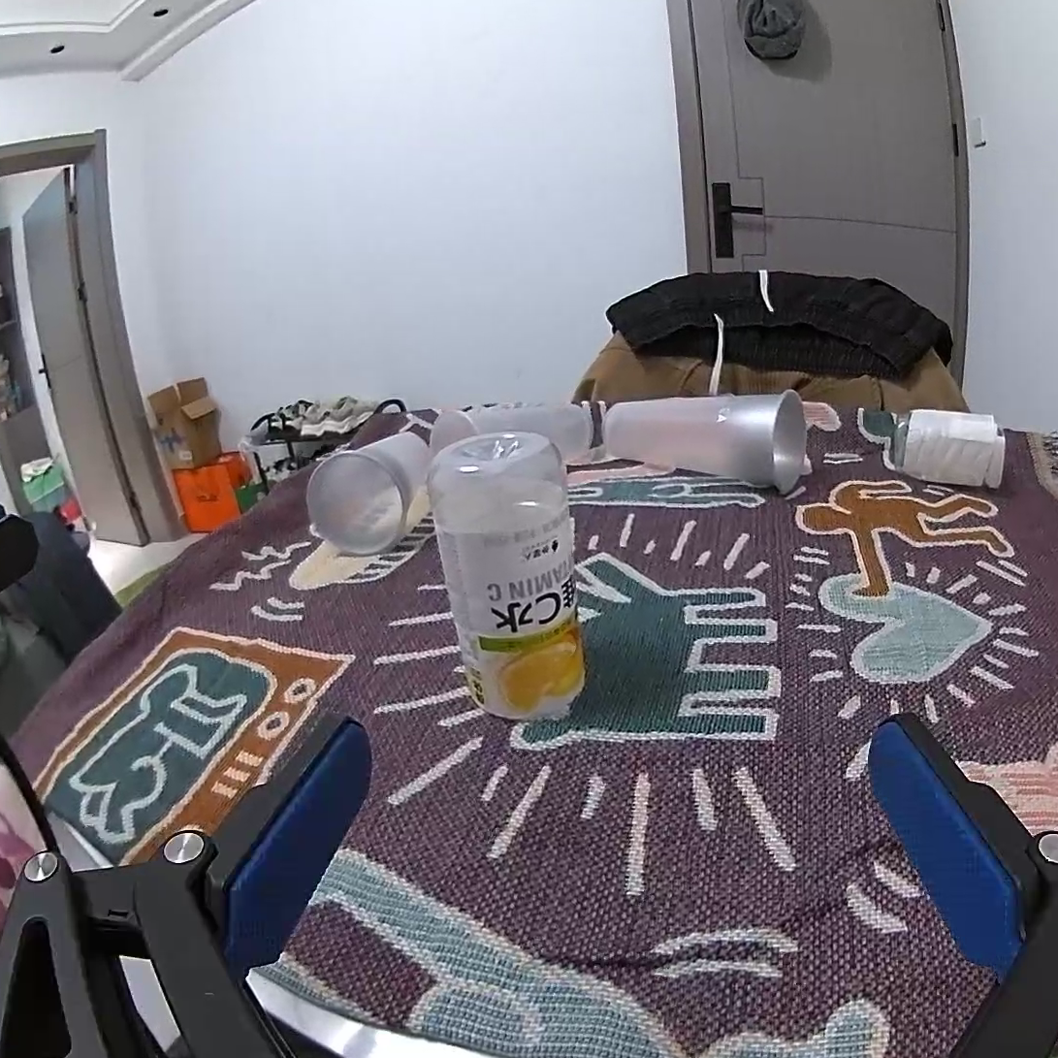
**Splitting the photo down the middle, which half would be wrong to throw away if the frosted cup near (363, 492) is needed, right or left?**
left

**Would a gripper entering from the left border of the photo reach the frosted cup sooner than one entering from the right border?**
yes

